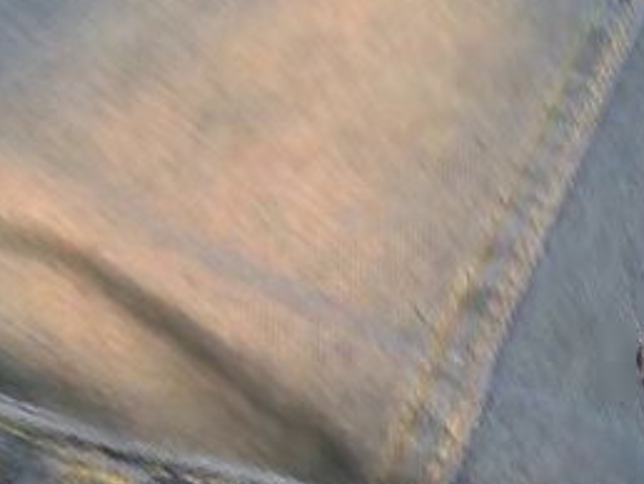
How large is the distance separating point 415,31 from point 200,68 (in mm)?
50

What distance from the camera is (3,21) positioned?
205 millimetres

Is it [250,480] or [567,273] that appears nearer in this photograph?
[250,480]

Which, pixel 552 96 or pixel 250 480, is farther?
pixel 552 96

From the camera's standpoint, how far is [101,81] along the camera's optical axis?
0.203 metres

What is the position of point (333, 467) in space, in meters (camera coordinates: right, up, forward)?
(0.002, -0.037, 0.159)

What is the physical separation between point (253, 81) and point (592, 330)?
0.285 ft

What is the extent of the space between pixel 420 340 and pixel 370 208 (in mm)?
33

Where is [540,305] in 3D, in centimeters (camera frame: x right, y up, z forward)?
(4.0, -1.2, 18.7)

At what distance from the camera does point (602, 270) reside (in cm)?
19.4

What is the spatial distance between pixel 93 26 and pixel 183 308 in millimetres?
76

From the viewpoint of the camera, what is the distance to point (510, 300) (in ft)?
0.612

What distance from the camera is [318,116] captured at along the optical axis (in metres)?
0.211

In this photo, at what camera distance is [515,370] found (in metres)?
0.176

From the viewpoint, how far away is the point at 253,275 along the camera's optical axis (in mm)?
181

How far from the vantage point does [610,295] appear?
19.1 cm

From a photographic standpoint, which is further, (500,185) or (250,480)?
(500,185)

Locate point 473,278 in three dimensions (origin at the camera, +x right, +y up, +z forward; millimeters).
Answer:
(28, -7, 189)

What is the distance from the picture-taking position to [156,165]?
193 millimetres

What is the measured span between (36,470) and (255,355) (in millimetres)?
64
